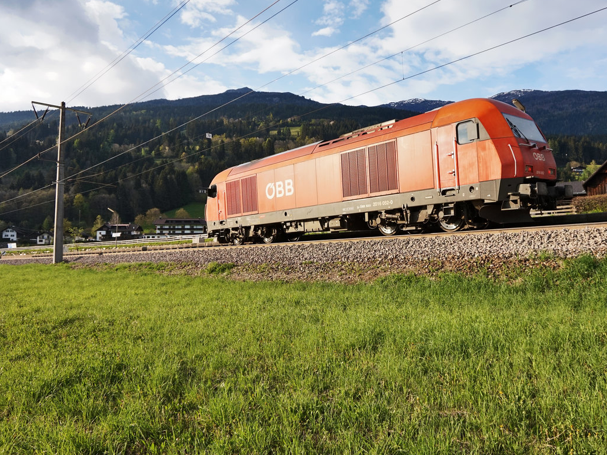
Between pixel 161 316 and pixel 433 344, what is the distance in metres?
4.91

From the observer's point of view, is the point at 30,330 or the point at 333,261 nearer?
the point at 30,330

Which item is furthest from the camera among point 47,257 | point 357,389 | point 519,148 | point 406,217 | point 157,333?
point 47,257

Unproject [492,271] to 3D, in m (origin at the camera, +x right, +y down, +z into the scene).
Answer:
(4.12, 0.95, 7.94)

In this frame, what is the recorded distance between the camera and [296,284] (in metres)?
9.73

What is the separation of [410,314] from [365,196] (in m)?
9.29

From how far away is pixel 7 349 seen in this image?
17.3 ft

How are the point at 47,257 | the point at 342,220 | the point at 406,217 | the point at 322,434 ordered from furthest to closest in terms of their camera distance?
1. the point at 47,257
2. the point at 342,220
3. the point at 406,217
4. the point at 322,434

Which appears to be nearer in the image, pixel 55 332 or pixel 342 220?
pixel 55 332

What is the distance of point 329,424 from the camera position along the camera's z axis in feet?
8.88

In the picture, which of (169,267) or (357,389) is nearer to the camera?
(357,389)

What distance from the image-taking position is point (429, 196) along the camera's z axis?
40.4 ft

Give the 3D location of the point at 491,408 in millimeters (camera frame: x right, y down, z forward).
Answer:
(1348, 1300, 2609)

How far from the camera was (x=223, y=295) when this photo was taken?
8.89 m

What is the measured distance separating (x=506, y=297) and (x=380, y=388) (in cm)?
403

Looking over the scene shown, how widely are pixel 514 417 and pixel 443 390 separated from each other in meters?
0.59

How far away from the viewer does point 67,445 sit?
2.64 meters

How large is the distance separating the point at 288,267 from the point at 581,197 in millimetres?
27178

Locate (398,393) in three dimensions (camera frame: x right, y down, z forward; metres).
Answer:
(0.80, 1.39, 3.08)

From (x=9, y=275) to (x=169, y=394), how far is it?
20674mm

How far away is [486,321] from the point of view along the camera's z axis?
4.62 m

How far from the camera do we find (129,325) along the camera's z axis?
6.39 meters

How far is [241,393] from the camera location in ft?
10.7
